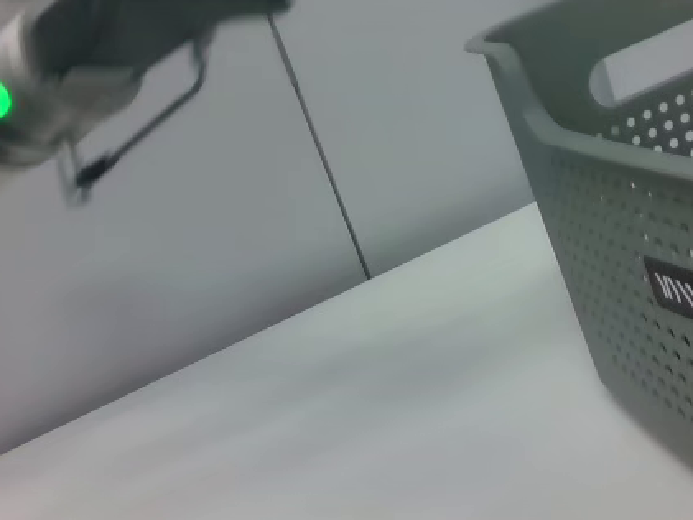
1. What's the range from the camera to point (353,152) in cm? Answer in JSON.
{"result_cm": 85.6}
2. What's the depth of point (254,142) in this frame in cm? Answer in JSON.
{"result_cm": 83.0}
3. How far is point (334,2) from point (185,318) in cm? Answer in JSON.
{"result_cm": 29.3}
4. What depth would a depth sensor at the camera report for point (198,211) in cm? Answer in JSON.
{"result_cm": 83.0}
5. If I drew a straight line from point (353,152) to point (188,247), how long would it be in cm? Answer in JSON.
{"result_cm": 16.2}
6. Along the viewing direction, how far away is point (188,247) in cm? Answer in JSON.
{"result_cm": 83.5}
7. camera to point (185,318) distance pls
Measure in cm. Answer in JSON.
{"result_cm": 84.7}
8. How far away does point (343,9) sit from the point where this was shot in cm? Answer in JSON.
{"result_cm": 82.5}
